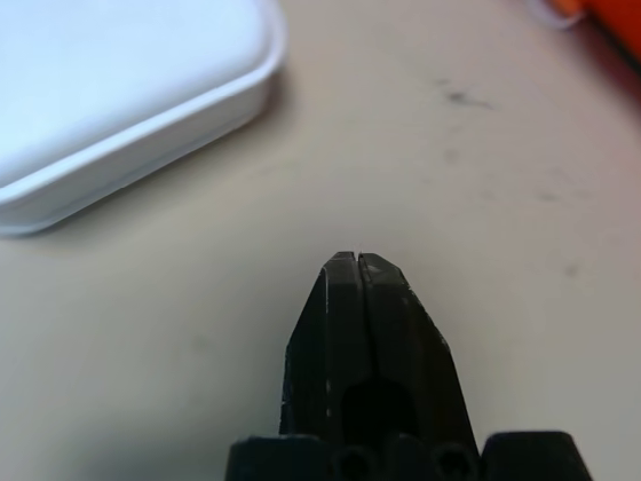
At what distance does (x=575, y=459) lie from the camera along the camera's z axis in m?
0.061

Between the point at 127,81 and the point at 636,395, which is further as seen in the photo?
the point at 636,395

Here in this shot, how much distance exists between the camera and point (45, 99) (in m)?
0.101

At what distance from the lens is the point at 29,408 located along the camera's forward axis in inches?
3.92

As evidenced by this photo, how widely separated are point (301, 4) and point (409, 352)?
0.118 meters

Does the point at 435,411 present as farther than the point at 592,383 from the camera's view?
No

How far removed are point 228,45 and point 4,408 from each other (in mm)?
100

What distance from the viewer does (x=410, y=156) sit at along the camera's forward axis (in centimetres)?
14.5

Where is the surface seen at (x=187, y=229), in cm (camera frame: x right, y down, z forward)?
(-3.6, -0.3, 12.0)

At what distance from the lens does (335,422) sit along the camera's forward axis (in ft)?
0.236

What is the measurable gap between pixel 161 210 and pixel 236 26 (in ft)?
0.170

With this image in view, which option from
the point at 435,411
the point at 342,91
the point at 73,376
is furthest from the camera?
the point at 342,91

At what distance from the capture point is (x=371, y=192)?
13.8cm

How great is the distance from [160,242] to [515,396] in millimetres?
115

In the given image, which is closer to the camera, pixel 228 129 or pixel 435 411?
pixel 435 411

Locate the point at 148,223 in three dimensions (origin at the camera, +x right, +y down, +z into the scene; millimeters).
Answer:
(-45, -4, 117)

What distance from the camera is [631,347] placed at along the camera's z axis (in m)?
0.156

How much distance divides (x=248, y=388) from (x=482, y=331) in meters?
0.074

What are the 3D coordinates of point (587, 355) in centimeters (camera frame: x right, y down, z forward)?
(9.0, 3.9, 15.0)

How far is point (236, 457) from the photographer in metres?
0.061

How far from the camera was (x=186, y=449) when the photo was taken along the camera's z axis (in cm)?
10.8

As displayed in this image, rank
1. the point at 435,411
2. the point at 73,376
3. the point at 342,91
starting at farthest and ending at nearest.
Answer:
1. the point at 342,91
2. the point at 73,376
3. the point at 435,411
